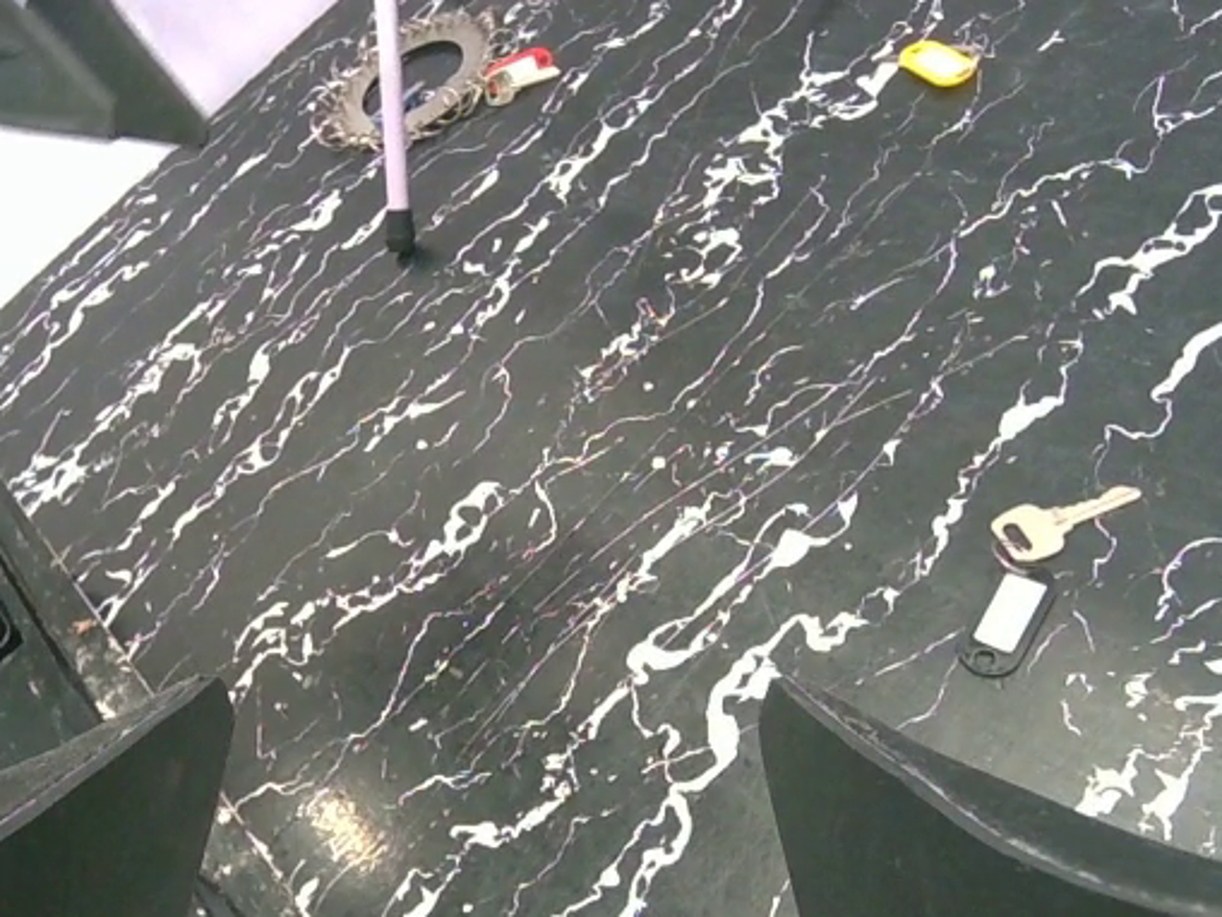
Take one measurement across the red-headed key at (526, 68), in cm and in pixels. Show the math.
Physical size ~ 5.3 cm
Endpoints: (485, 89), (554, 55)
Apparent size = sqrt((554 - 485)**2 + (89 - 55)**2) = 77 px
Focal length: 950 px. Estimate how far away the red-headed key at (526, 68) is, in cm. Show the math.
Depth = focal length * physical size / apparent size = 950 * 5.3 / 77 = 65.4 cm
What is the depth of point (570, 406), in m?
0.487
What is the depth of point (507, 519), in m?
0.467
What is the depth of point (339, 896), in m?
0.400
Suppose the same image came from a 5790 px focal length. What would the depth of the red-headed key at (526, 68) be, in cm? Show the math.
Depth = focal length * physical size / apparent size = 5790 * 5.3 / 77 = 398.5 cm
